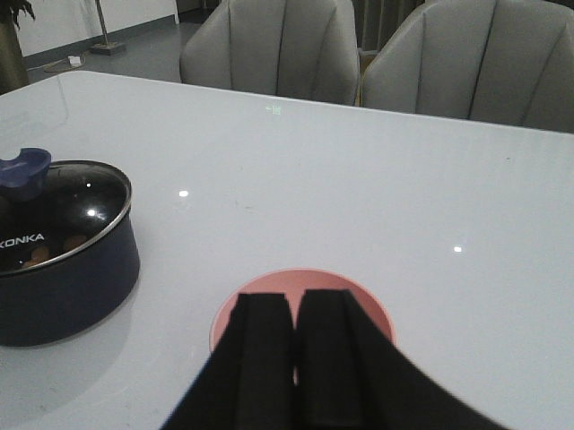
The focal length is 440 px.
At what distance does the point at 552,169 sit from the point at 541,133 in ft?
0.427

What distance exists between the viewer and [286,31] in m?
1.162

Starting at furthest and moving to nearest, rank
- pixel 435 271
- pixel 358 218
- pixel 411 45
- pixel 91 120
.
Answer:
pixel 411 45, pixel 91 120, pixel 358 218, pixel 435 271

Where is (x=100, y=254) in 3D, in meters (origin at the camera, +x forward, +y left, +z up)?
(0.372, 0.154, -0.042)

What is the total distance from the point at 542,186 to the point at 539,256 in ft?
0.532

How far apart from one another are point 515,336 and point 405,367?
37.5cm

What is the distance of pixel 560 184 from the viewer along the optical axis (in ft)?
1.993

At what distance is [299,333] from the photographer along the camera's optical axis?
0.098 m

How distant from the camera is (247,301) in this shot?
0.105 meters

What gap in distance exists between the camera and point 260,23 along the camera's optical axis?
117.1 centimetres

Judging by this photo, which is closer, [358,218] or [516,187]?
[358,218]

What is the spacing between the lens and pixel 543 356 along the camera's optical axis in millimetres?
373

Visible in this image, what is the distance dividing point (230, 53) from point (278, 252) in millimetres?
854

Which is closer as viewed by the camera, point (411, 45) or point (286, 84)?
point (411, 45)

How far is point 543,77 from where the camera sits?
92.4 centimetres

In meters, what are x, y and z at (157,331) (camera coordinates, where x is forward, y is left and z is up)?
(0.399, 0.114, -0.114)

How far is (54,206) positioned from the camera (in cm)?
38.4

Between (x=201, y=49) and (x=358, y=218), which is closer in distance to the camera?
(x=358, y=218)

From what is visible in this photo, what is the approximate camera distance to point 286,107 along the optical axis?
0.864 m

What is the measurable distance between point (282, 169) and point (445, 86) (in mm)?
589

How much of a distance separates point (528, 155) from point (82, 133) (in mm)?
730

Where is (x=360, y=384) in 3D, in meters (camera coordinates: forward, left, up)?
(0.077, -0.013, -0.031)

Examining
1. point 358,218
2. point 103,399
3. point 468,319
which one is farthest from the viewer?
point 358,218
